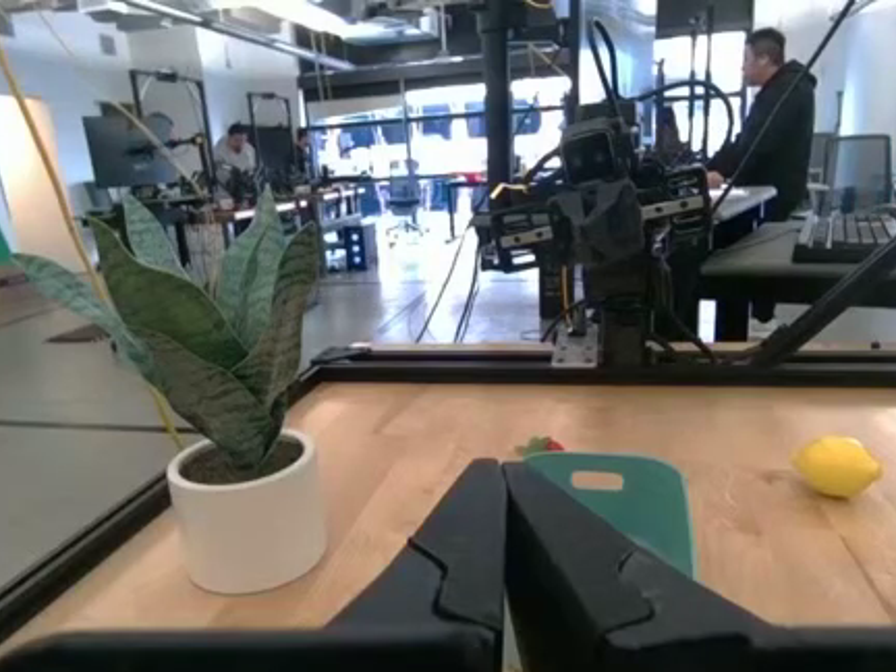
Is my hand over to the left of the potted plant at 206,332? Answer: no
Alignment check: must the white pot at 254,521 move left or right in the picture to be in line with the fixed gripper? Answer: right
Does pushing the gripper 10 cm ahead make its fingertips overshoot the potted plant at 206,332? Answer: no
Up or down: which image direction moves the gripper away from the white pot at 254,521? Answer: up
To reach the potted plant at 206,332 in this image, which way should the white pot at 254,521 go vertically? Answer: up
